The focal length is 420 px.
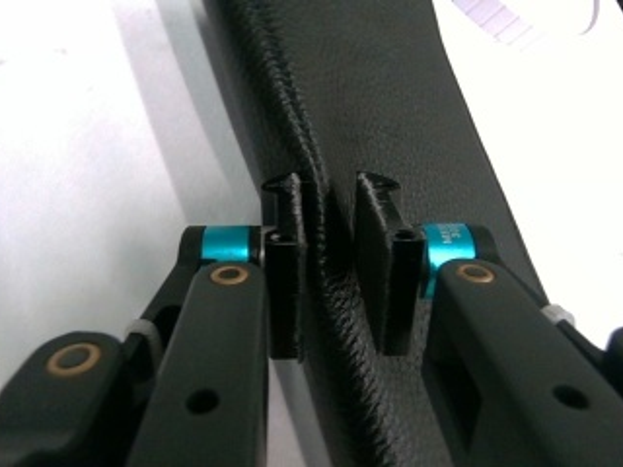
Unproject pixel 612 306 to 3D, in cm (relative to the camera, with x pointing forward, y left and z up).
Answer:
(19.8, -13.7, -3.3)

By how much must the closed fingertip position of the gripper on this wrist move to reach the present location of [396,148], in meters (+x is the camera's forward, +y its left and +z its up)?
(0.019, -0.022, 0.032)

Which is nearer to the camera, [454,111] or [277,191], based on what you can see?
[277,191]

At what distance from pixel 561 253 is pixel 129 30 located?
0.617 feet

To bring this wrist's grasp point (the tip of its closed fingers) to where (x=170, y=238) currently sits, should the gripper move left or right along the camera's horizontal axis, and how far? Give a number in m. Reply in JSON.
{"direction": "left", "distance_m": 0.039}

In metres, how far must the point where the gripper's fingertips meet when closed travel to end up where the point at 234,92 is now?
0.052

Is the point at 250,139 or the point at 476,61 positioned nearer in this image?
the point at 250,139

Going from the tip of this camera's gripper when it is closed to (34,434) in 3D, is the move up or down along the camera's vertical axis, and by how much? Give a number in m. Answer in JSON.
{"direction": "down", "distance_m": 0.016}

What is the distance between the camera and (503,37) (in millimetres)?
216

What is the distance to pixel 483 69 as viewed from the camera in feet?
0.662

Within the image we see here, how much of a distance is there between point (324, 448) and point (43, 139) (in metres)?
0.100

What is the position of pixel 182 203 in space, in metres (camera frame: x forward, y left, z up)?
(0.108, 0.033, 0.008)

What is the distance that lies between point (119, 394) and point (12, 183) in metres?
0.060

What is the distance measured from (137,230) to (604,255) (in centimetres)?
21.2

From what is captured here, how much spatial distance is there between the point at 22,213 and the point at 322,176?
0.068 meters

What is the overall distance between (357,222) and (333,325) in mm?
25

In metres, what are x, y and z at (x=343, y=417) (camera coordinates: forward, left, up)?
(0.091, -0.007, -0.039)

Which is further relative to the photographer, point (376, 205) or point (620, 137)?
point (620, 137)

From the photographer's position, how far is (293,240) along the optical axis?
0.083 metres

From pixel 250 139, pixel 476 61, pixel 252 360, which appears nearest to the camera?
pixel 252 360

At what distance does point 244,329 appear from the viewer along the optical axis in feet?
0.203

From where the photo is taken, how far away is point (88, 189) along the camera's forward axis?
3.81 inches

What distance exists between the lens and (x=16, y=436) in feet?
0.150

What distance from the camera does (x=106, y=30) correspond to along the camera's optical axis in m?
0.110

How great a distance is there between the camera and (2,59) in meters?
0.095

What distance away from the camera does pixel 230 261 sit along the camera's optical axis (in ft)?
0.261

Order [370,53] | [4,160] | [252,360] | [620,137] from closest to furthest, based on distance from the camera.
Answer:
[252,360] → [4,160] → [370,53] → [620,137]
